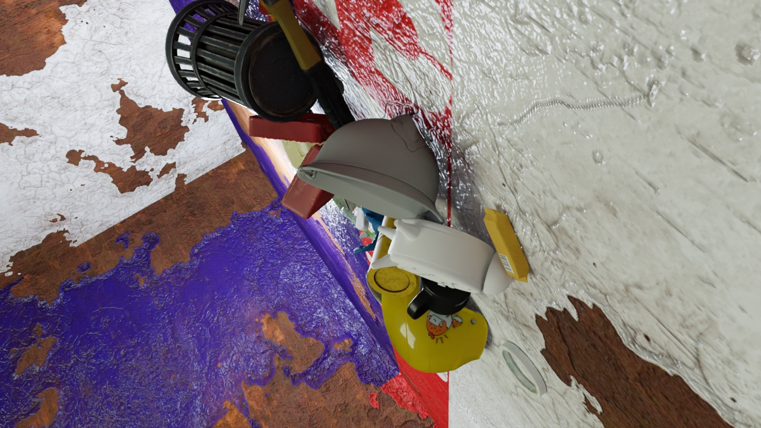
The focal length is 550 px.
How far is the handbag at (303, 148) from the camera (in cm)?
117.5
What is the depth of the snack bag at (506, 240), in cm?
60.9
